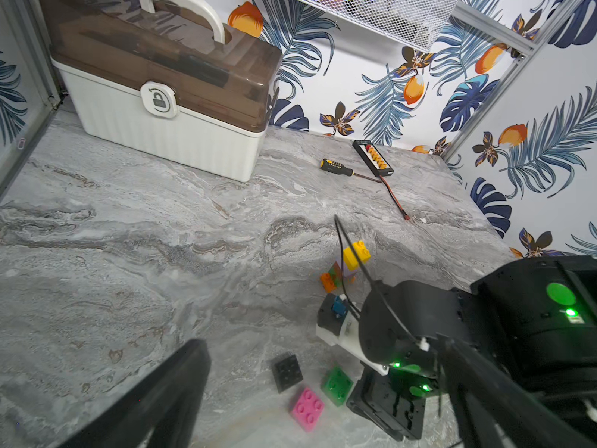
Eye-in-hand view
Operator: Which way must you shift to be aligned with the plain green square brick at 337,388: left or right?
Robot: Right.
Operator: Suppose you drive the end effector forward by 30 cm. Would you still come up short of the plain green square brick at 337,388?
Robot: No.
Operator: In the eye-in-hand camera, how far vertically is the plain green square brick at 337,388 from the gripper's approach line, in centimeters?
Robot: 27.6 cm down.
